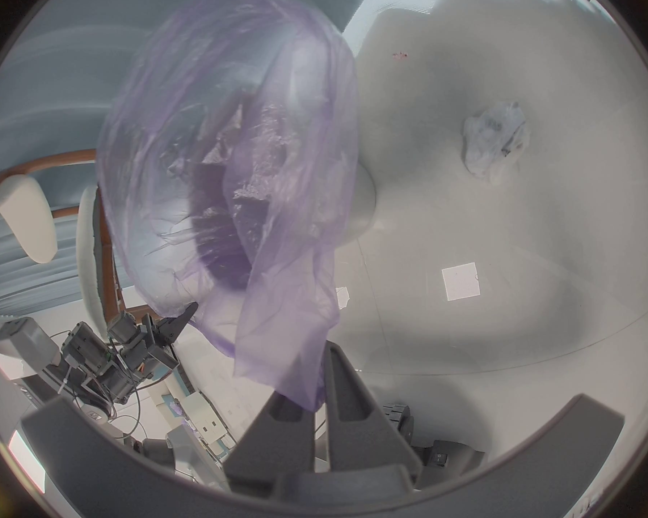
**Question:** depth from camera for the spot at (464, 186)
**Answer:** ~245 millimeters

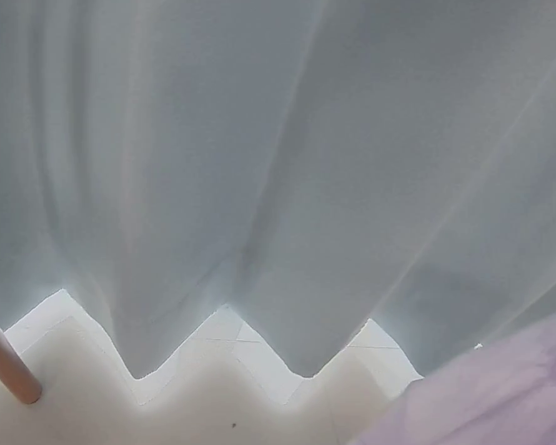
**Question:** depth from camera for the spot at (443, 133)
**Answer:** ~196 millimeters

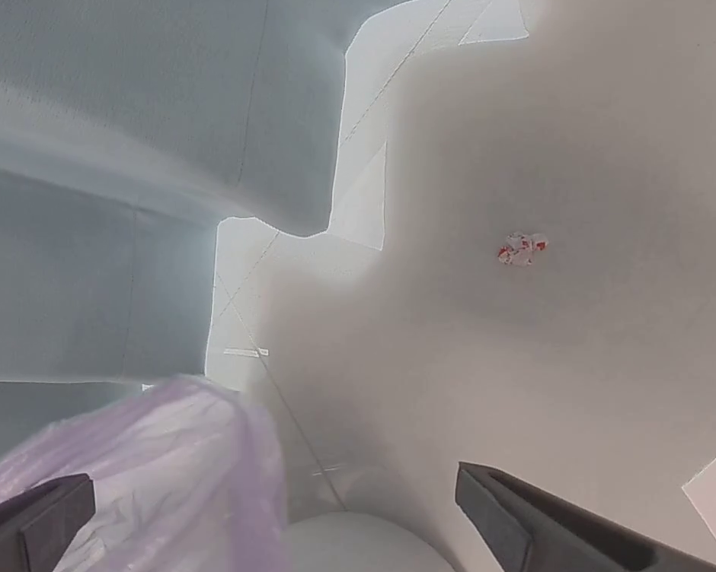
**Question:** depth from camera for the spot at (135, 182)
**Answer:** ~264 millimeters

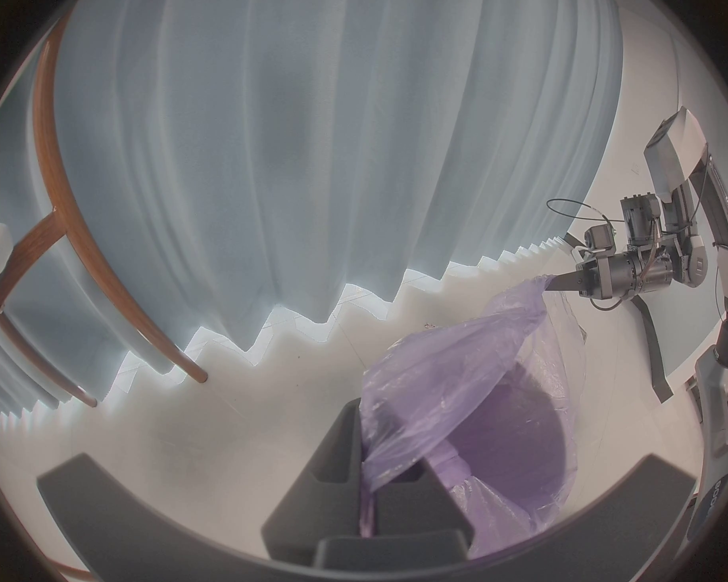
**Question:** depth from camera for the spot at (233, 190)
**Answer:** ~268 millimeters

